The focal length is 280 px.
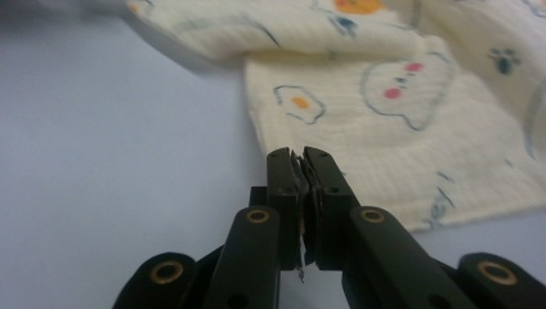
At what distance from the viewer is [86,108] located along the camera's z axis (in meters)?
0.160

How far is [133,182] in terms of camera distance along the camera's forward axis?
0.139 m

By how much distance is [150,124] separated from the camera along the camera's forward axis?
154mm

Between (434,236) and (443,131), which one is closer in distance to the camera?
(434,236)

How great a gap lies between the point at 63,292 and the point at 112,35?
15.7cm

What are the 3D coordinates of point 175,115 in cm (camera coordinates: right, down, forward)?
(-5.4, -2.2, 15.6)

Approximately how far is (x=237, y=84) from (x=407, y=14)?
138mm

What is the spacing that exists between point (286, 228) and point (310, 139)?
70 millimetres

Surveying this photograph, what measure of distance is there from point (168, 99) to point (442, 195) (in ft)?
0.483

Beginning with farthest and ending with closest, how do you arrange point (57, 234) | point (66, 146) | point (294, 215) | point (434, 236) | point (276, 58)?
point (276, 58)
point (66, 146)
point (57, 234)
point (434, 236)
point (294, 215)

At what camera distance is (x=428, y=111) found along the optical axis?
0.519 feet

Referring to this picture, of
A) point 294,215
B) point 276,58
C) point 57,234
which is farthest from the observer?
point 276,58

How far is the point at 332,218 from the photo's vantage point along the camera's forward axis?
76mm

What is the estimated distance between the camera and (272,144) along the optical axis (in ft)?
0.423

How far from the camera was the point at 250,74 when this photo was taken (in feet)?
0.541

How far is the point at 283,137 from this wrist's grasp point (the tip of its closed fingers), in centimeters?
2.4

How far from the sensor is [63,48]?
0.183 metres

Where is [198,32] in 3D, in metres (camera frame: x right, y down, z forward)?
(-0.044, -0.073, 0.168)

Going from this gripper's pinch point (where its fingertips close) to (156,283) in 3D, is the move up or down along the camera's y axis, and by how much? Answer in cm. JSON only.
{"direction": "down", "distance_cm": 1.8}

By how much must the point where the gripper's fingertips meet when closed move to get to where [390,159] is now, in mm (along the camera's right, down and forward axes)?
(48, -4, 22)

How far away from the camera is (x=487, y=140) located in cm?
14.1

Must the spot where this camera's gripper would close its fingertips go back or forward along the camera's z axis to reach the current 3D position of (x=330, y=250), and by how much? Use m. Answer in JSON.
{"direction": "back", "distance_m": 0.035}

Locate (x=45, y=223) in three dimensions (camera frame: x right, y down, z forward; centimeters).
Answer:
(-10.7, 3.3, 13.1)

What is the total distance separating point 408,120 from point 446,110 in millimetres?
27

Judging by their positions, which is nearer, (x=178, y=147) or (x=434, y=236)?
(x=434, y=236)

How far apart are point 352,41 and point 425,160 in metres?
0.087
